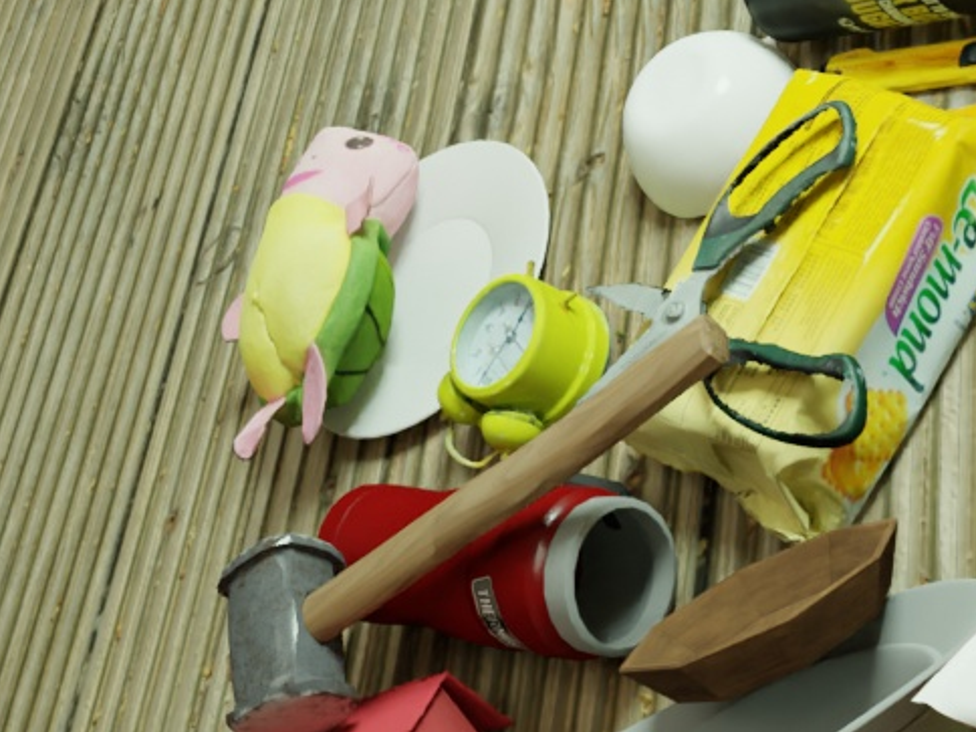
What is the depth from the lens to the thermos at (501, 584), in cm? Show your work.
Edges: (318, 535), (672, 535)
Physical span parallel to the image plane ≈ 18.4 cm
Span in pixels = 672 - 318 = 354 px
Focal length ≈ 1850 px
Depth = focal length · physical span / span in pixels = 1850 · 18.4 / 354 = 96.2 cm
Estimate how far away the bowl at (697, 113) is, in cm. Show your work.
Edges: (752, 37), (651, 203)
Physical span parallel to the image plane ≈ 11.1 cm
Span in pixels = √((752 - 651)² + (203 - 37)²) = 194 px
Depth = focal length · physical span / span in pixels = 1850 · 11.1 / 194 = 105.9 cm
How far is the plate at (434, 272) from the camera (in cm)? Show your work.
Edges: (496, 140), (387, 437)
Physical span parallel to the image plane ≈ 19.7 cm
Span in pixels = √((496 - 387)² + (437 - 140)²) = 316 px
Depth = focal length · physical span / span in pixels = 1850 · 19.7 / 316 = 115.3 cm
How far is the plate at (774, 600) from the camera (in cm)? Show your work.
Edges: (620, 671), (895, 545)
Physical span parallel to the image plane ≈ 13.0 cm
Span in pixels = √((895 - 620)² + (671 - 545)²) = 302 px
Depth = focal length · physical span / span in pixels = 1850 · 13.0 / 302 = 79.6 cm
